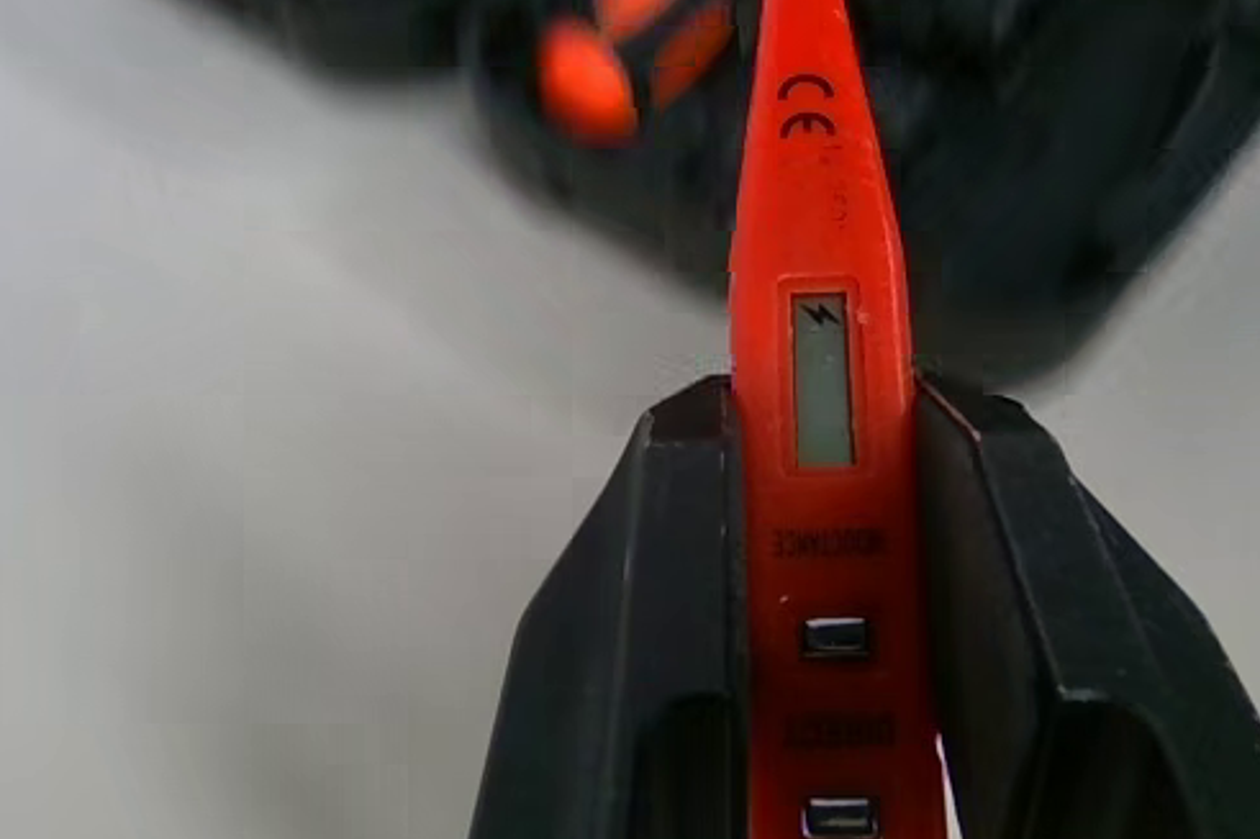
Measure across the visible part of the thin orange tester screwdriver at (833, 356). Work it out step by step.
Real span ≈ 1.5 cm
Edge pixels: (734, 360), (908, 354)
Span in pixels = sqrt((908 - 734)^2 + (360 - 354)^2) = 174 px
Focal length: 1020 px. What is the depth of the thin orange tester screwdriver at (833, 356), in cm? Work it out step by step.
Distance from the camera = focal length * real span / span in pixels = 1020 * 1.5 / 174 = 8.8 cm
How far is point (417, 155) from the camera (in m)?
0.20
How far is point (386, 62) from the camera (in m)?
0.20
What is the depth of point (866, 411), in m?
0.09
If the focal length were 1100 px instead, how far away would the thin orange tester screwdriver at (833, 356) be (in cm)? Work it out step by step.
Distance from the camera = focal length * real span / span in pixels = 1100 * 1.5 / 174 = 9.5 cm
